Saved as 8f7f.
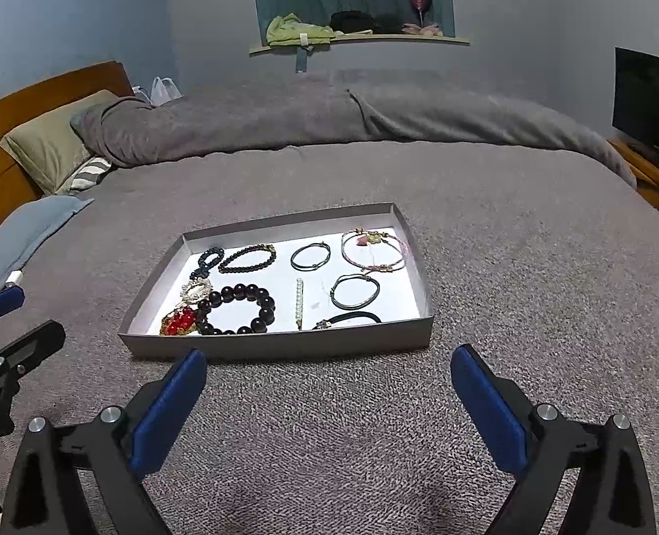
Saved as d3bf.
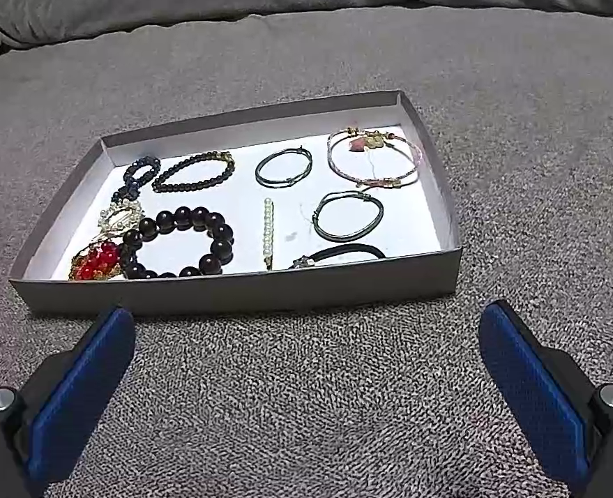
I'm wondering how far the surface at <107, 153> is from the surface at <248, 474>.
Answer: about 33.4 cm
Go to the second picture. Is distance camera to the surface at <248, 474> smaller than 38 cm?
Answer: yes
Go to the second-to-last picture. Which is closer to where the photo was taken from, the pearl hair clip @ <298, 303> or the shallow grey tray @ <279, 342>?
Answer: the shallow grey tray
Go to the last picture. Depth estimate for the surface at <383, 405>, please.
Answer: about 19.5 cm
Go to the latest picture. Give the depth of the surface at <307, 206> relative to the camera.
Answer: about 30.9 cm
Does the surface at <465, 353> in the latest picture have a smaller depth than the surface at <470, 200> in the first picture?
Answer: yes
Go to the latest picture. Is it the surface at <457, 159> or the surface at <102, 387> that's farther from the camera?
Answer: the surface at <457, 159>
